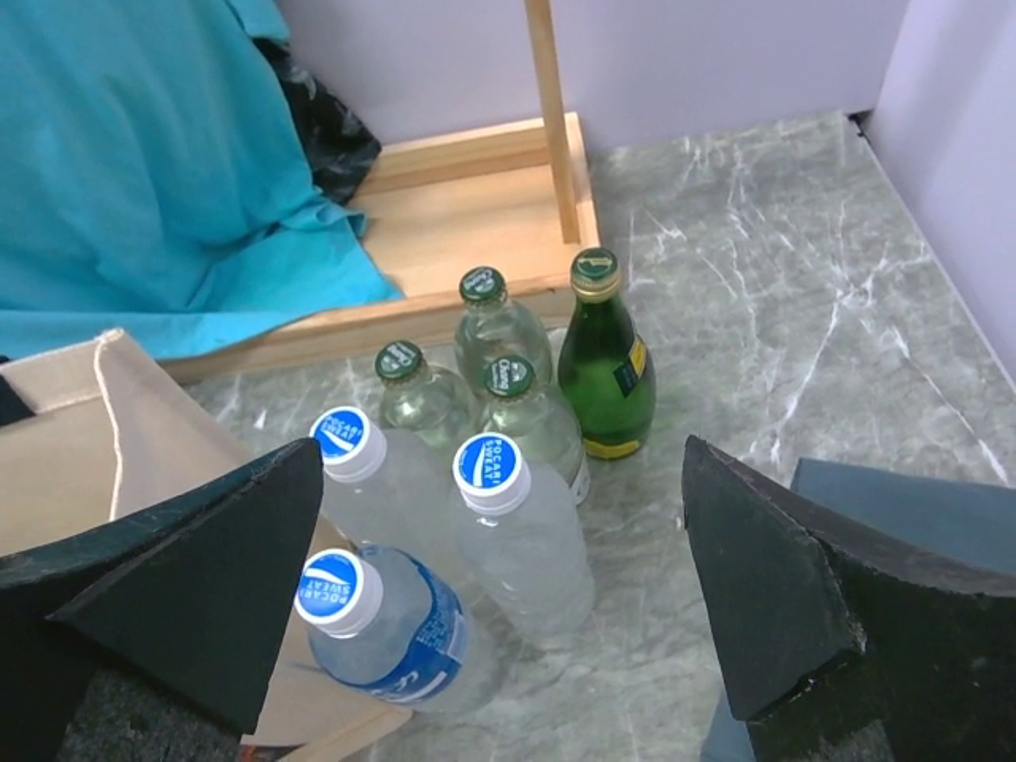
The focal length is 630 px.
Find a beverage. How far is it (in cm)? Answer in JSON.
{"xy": [605, 365], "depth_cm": 38.3}
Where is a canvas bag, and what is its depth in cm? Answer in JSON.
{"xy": [118, 440], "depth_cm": 23.5}
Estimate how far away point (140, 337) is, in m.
0.514
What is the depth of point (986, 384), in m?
0.461
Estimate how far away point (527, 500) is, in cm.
27.1
